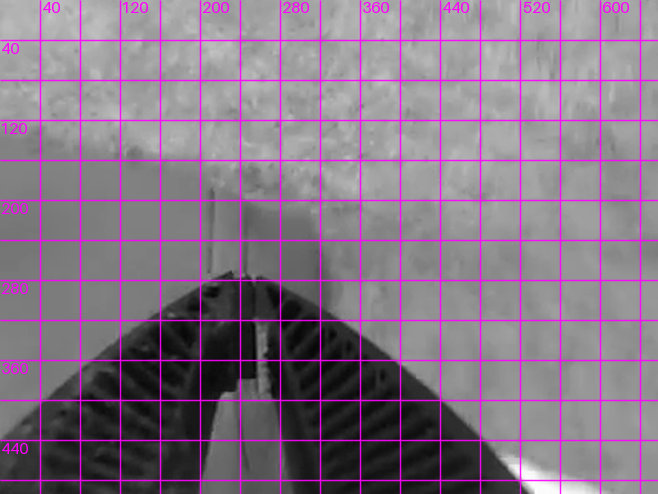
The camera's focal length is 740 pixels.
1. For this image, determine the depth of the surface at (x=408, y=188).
Its depth is about 17.6 cm.
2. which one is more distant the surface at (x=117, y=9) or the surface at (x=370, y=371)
That would be the surface at (x=117, y=9).
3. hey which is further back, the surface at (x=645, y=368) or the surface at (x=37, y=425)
Looks like the surface at (x=645, y=368).
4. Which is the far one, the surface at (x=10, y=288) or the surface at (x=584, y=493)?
The surface at (x=584, y=493).
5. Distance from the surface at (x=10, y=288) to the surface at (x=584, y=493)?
approx 14.2 cm
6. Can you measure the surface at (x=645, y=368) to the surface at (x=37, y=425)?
~15.1 cm
